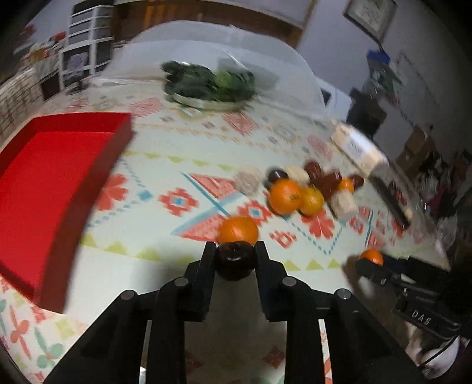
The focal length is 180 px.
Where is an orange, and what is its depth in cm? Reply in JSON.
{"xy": [233, 229], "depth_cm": 13.5}
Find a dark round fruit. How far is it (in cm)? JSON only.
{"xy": [235, 259], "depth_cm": 10.4}
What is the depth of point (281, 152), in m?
0.285
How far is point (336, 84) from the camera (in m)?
1.206
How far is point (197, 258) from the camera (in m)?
0.141
